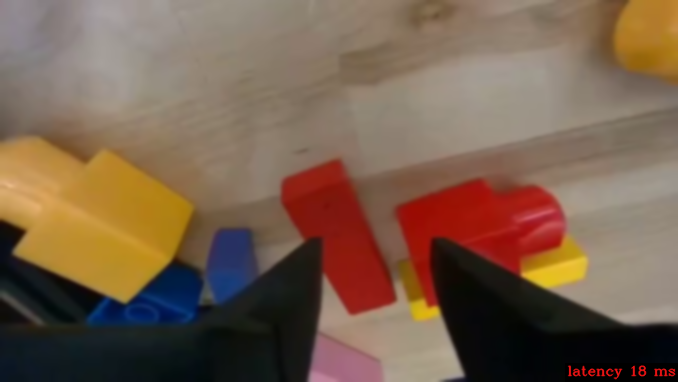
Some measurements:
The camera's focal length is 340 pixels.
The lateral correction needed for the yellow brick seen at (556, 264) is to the right.
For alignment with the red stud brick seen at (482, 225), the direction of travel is right.
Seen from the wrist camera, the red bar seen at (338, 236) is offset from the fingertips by 1 centimeter to the left.
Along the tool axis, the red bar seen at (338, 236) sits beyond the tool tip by 2 centimeters.
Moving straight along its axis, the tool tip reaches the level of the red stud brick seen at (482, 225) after 2 centimeters.
